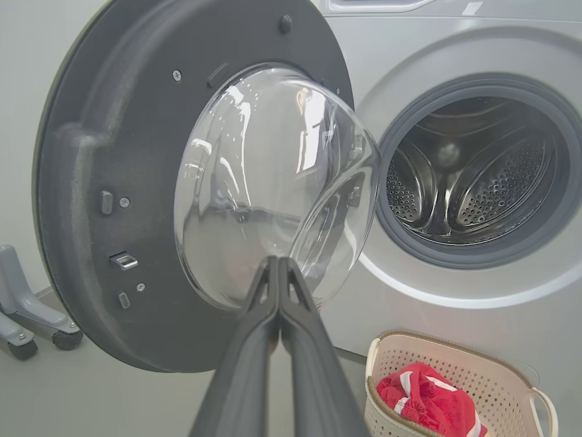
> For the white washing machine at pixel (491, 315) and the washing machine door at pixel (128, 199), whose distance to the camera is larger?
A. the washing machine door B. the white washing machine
B. the white washing machine
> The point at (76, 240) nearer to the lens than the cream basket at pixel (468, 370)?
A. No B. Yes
B. Yes
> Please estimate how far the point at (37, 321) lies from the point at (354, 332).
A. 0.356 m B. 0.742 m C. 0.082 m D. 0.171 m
B. 0.742 m
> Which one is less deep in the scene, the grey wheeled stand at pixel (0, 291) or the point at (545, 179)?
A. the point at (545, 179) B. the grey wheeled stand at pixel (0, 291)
A. the point at (545, 179)
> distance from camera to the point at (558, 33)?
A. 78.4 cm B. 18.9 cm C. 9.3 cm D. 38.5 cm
D. 38.5 cm
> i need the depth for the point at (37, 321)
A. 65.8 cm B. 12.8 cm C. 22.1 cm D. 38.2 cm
A. 65.8 cm
